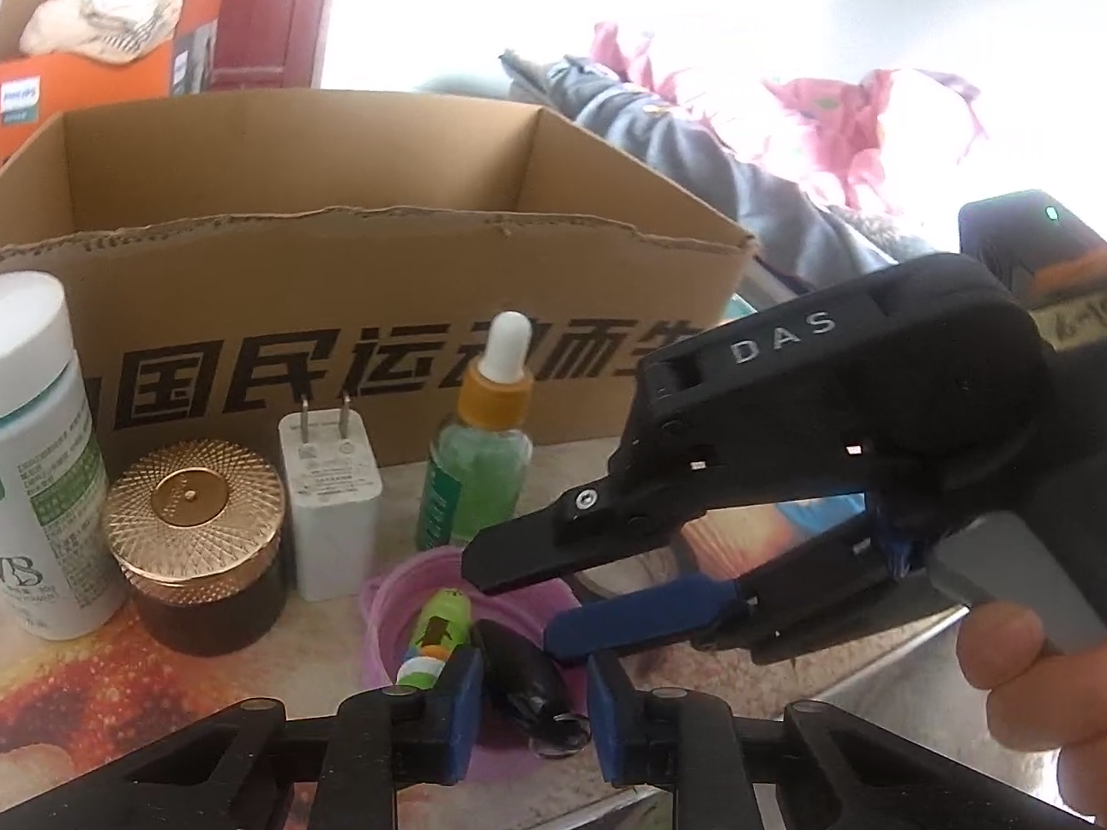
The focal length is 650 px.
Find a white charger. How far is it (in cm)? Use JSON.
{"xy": [331, 472], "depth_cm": 17.5}
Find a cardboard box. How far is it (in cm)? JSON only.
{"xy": [245, 251], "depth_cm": 15.2}
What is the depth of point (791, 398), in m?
0.109
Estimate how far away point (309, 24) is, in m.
1.339
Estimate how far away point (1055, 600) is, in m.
0.104
